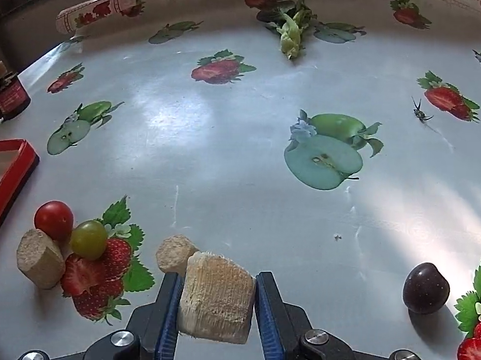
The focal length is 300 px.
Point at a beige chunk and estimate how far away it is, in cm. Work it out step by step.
Location: (217, 297)
Endpoints: (210, 340), (226, 257)
Span in pixels = sqrt((226 - 210)^2 + (340 - 257)^2) = 85 px
Physical span ≈ 3.2 cm
Depth = focal length * physical span / span in pixels = 300 * 3.2 / 85 = 11.3 cm
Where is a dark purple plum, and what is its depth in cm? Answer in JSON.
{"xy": [425, 287], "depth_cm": 12.7}
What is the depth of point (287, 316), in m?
0.087
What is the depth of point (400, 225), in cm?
17.4
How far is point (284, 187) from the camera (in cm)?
21.0
